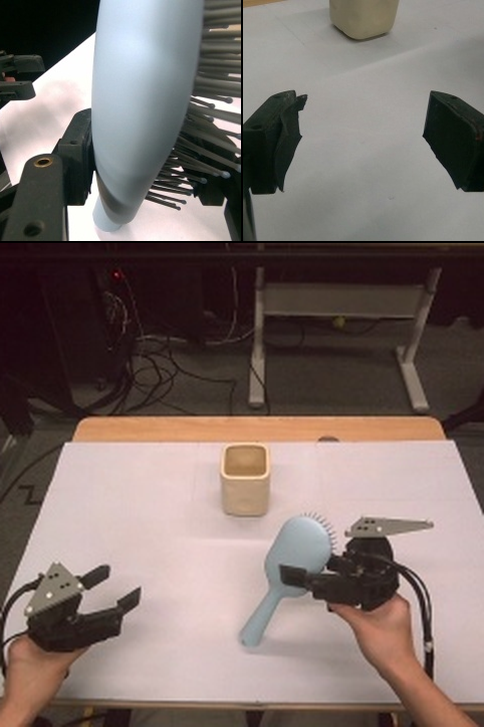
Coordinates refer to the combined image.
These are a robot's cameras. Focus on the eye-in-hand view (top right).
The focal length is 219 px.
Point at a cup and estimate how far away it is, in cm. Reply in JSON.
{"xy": [363, 17], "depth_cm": 28.6}
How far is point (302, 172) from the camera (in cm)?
17.6
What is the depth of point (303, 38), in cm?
31.3
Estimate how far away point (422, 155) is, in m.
0.195
